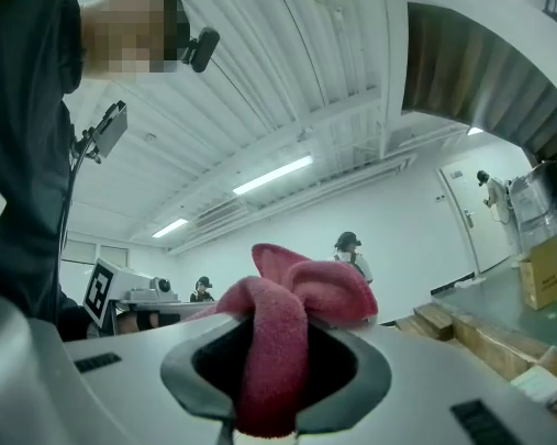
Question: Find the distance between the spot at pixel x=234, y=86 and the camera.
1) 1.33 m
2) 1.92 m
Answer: 1)

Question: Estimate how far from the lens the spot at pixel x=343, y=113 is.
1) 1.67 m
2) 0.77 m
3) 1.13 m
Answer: 1)

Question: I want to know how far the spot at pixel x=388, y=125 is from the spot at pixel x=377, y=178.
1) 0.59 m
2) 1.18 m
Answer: 2)

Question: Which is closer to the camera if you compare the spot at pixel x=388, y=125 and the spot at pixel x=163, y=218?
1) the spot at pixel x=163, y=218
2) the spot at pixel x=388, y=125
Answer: 2)

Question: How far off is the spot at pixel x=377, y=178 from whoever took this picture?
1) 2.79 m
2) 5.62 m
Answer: 1)

